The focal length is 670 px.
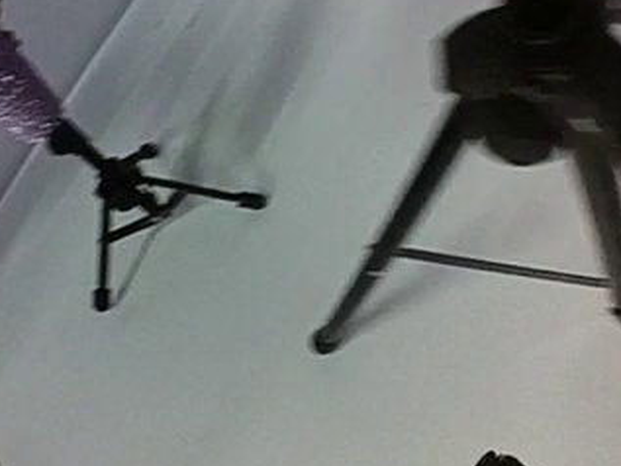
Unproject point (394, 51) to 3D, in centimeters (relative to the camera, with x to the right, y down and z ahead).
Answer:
(7.4, -15.5, 56.5)

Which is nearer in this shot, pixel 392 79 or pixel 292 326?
pixel 292 326

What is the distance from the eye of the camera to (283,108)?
1.982 feet

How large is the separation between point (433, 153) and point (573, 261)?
0.217 meters

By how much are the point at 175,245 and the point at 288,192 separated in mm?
119

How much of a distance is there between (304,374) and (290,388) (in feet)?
0.046

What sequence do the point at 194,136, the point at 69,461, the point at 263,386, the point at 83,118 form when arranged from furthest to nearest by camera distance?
the point at 83,118
the point at 194,136
the point at 69,461
the point at 263,386

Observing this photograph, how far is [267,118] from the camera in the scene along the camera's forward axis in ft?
1.990

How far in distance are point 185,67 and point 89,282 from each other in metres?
0.255

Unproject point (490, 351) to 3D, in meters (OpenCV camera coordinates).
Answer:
(0.115, 0.076, 0.416)

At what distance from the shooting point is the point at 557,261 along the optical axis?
0.418m

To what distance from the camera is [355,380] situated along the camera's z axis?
1.485 feet

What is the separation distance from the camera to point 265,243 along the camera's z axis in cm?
54.6

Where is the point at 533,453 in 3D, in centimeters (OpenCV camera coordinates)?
(13.4, 13.2, 37.4)

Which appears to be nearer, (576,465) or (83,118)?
(576,465)

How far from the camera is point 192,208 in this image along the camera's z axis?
0.604 meters

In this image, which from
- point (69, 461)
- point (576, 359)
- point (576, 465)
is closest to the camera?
point (576, 465)

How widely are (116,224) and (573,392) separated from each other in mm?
452

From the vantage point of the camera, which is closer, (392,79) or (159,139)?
(392,79)

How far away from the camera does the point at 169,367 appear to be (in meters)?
0.536

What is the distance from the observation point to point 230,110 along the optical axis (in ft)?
2.092

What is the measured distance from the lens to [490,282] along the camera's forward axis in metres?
0.436

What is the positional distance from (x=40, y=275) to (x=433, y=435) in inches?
18.05
